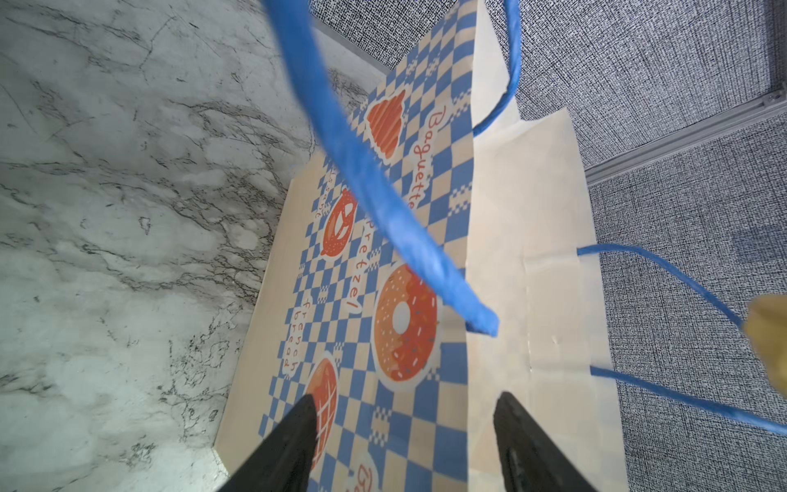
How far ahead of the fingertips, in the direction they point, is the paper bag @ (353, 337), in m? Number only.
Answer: 0.04
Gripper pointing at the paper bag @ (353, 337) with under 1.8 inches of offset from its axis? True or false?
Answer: True
